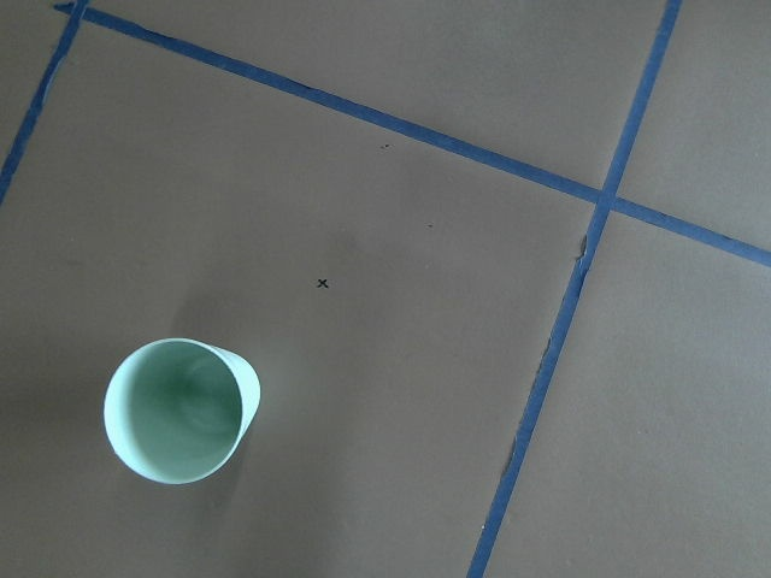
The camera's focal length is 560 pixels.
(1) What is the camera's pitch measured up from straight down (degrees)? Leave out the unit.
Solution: 4
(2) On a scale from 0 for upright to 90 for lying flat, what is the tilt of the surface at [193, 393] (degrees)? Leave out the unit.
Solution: 76
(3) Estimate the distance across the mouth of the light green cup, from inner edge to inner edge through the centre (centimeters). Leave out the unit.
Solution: 7.0
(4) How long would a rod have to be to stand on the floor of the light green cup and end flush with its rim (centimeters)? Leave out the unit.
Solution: 8.2
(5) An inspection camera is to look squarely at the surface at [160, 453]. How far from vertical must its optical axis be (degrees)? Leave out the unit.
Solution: 85
